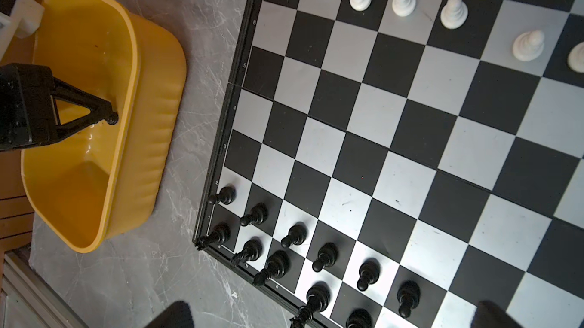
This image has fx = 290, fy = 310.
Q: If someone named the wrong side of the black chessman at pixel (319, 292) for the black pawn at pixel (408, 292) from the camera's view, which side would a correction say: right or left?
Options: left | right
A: right
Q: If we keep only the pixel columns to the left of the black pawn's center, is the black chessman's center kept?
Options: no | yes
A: yes
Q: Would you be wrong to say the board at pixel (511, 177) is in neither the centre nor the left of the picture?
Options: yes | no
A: no
